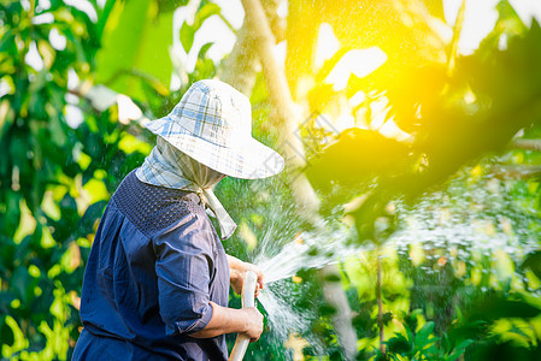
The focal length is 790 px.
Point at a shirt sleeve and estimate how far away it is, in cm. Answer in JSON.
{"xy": [184, 274], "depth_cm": 190.7}
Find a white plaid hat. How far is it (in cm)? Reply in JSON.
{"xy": [218, 131], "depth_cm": 205.6}
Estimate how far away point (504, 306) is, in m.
1.269
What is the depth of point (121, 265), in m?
2.034
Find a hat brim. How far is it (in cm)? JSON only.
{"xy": [219, 154], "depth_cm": 202.3}
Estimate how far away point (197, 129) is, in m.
2.043
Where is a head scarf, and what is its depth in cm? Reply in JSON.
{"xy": [186, 179], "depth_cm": 204.7}
